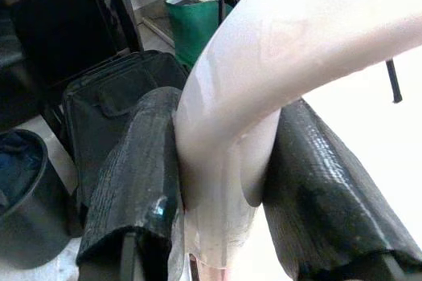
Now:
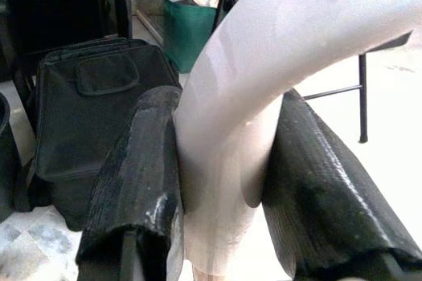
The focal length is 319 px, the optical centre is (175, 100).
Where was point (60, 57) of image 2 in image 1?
[81, 84]
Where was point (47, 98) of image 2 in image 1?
[77, 127]
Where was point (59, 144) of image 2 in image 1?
[98, 170]
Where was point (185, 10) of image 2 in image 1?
[188, 10]
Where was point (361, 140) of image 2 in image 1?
[395, 101]
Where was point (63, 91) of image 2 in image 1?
[90, 118]
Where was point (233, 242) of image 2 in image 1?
on the gripper
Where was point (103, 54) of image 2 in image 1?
[119, 73]
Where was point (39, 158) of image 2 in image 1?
[83, 187]
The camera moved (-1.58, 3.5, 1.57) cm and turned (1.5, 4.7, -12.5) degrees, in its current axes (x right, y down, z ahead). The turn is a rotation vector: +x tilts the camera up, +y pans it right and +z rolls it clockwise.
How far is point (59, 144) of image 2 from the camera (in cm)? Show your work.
Match in image 1: (98, 170)
Lens distortion: small
With the camera's turn undone = (98, 170) rotated by (-1.5, -4.7, 12.5) degrees = (55, 159)
Shift in y = 159 - 144 = 15 px
Pixels from centre = 159 - 100 = 59 px
Depth = (focal length × move down - pixels from centre × move ahead) / shift = (319 × 3.5 - 59 × 1.57) / 15 = (1116.5 - 92.63) / 15 = 1023.87 / 15 = 68.3 cm
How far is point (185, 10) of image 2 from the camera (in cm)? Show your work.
Match in image 1: (188, 10)
Lens distortion: small
With the camera's turn undone = (188, 10) rotated by (-1.5, -4.7, 12.5) degrees = (180, 21)
Shift in y = 21 - 10 = 11 px
Pixels from centre = 21 - 100 = -79 px
Depth = (focal length × move down - pixels from centre × move ahead) / shift = (319 × 3.5 - (-79) × 1.57) / 11 = (1116.5 - (-124.03)) / 11 = 1240.53 / 11 = 112.8 cm
